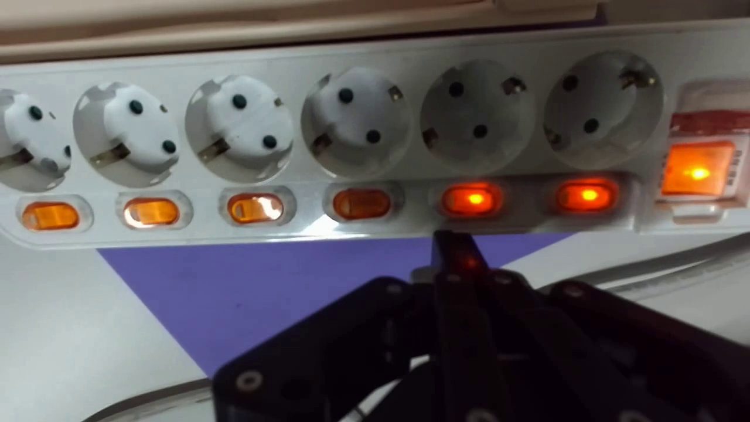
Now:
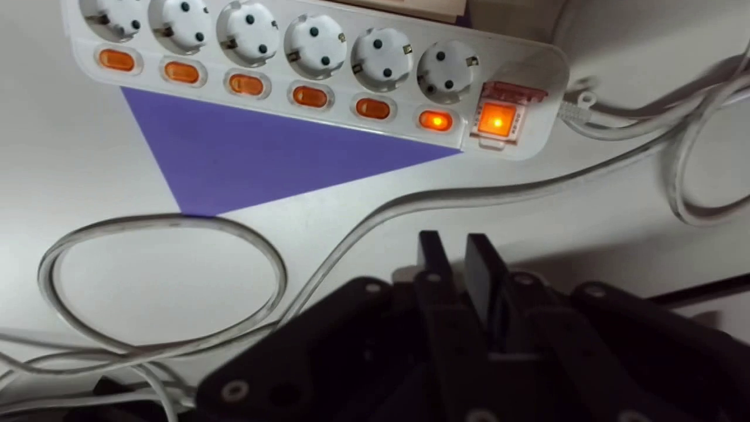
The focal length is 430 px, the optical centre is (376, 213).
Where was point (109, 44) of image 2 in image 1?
[32, 196]
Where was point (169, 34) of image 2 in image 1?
[123, 154]
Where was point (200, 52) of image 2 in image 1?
[172, 175]
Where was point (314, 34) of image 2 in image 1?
[347, 99]
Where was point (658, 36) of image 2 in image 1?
out of view
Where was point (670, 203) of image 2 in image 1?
out of view
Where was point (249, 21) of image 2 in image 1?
[239, 105]
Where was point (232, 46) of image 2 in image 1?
[221, 149]
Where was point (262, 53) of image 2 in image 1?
[271, 147]
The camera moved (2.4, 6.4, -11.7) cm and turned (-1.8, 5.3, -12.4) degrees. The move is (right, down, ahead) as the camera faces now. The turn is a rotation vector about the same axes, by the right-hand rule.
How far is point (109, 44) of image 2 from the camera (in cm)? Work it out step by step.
In image 1: (32, 196)
Lens distortion: small
Without the rotation = (32, 196) rotated by (1.8, -5.3, 12.4) degrees = (-26, 96)
Parallax in x = -26 - 109 = -135 px
Pixels from centre = -26 - 376 = -402 px
Depth = (focal length × move right - pixels from centre × move ahead) / parallax = (430 × 2.4 - (-402) × (-11.7)) / (-135) = (1032 - 4703.4) / (-135) = -3671.4 / (-135) = 27.2 cm
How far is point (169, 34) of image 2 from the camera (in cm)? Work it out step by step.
In image 1: (123, 154)
Lens distortion: small
Without the rotation = (123, 154) rotated by (1.8, -5.3, 12.4) degrees = (86, 75)
Parallax in x = 86 - 169 = -83 px
Pixels from centre = 86 - 376 = -290 px
Depth = (focal length × move right - pixels from centre × move ahead) / parallax = (430 × 2.4 - (-290) × (-11.7)) / (-83) = (1032 - 3393) / (-83) = -2361 / (-83) = 28.4 cm
